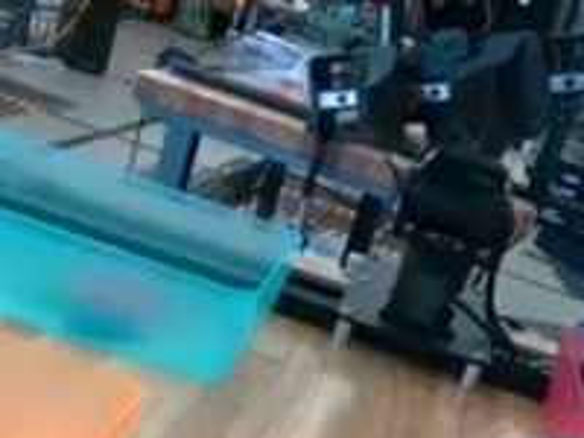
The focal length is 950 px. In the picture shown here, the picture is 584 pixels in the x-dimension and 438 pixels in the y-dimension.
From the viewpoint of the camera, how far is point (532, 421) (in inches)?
27.87

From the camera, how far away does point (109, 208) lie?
80.2 centimetres

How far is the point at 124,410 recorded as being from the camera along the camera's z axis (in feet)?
1.357

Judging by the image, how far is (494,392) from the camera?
0.744 meters

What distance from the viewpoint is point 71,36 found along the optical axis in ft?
15.586

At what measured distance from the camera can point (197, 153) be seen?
1.967m

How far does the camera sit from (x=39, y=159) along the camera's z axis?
2.662 ft

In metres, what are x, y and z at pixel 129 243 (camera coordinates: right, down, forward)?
(-0.123, 0.022, 0.792)

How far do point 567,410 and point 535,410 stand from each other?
0.350ft

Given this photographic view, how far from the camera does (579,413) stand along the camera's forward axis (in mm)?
576

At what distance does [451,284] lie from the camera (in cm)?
76.2

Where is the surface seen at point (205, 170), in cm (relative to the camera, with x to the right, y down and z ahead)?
(-16.5, -9.4, 205.5)

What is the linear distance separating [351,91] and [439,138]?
62mm

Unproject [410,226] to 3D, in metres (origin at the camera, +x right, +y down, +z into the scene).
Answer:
(0.098, 0.006, 0.764)
